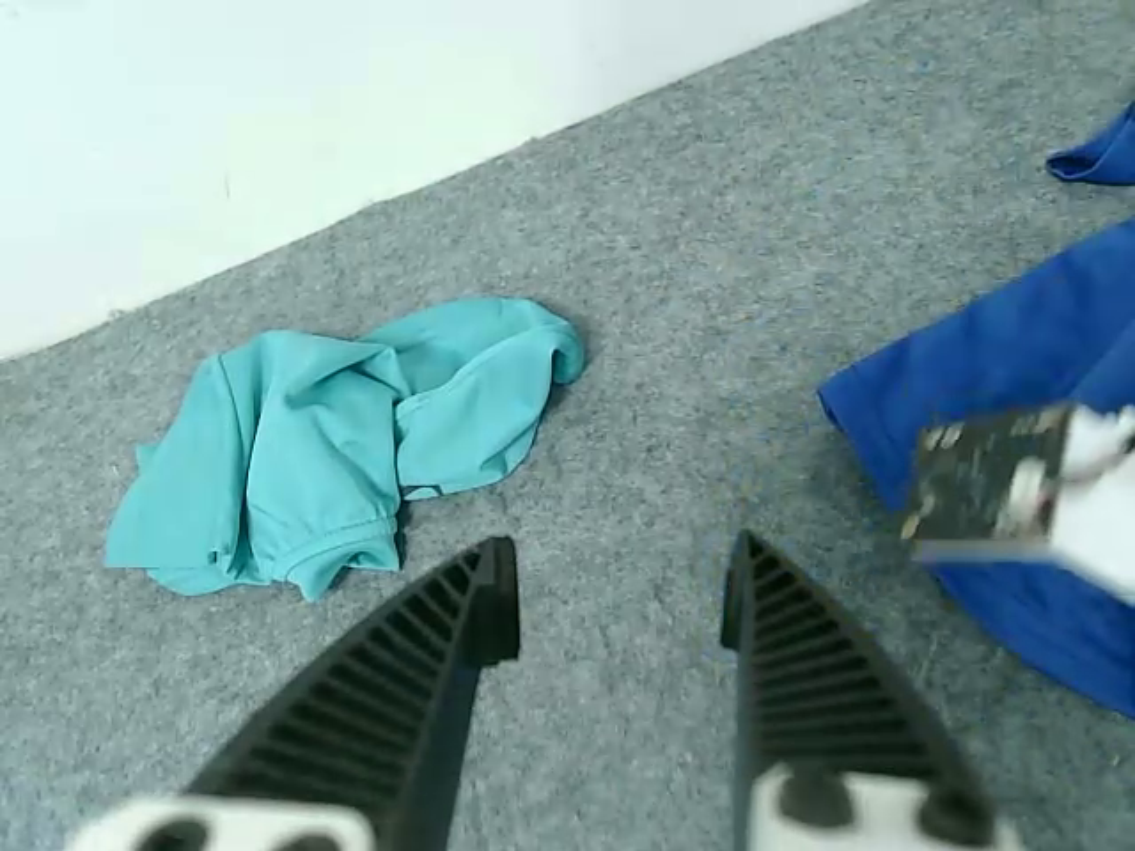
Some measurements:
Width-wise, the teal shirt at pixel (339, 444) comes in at 11.3 centimeters.
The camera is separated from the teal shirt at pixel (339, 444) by 36.5 centimeters.
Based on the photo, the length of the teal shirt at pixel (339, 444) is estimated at 21.7 centimeters.
